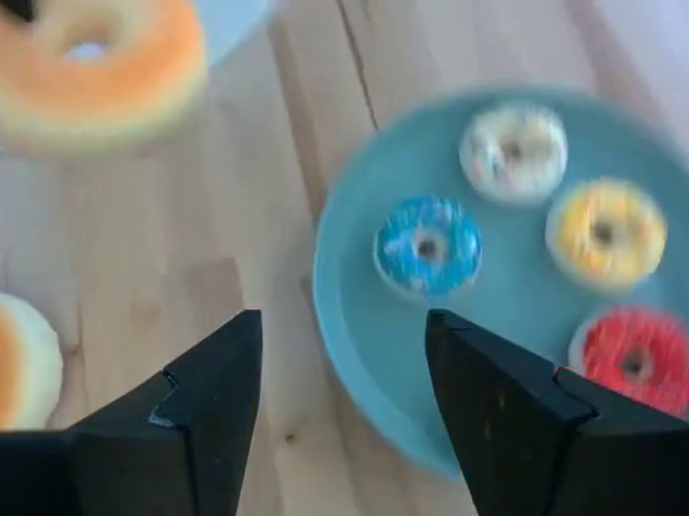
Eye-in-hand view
What's the depth to the red donut near (638, 359)?
Answer:
It's roughly 195 mm from the lens.
is the yellow donut near (606, 222) thinner than 70 mm across
Return a boolean.
Answer:
True
What is the true 3D distance from the round teal plate near (523, 301) to the red donut near (638, 359)?
Answer:
About 50 mm.
